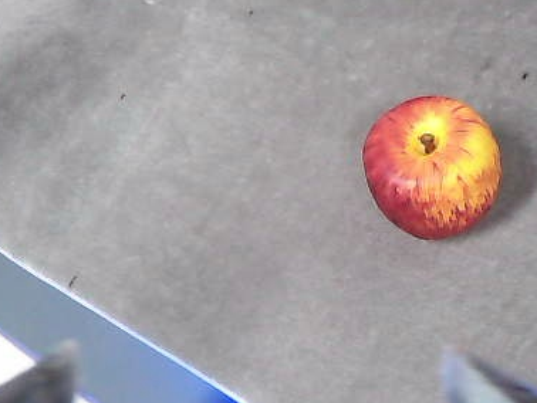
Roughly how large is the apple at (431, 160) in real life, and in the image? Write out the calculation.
True span: about 7.4 cm
Opposite edges: (402, 103), (465, 228)
Span in the image = sqrt((465 - 402)^2 + (228 - 103)^2) = 140 px
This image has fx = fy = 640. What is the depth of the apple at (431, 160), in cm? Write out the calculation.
Depth = focal length * true span / span in the image = 640 * 7.4 / 140 = 33.8 cm
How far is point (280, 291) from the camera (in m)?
0.40
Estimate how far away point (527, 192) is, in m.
0.36
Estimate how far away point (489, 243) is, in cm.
35.9
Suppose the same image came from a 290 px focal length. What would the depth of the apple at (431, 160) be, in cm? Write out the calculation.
Depth = focal length * true span / span in the image = 290 * 7.4 / 140 = 15.3 cm
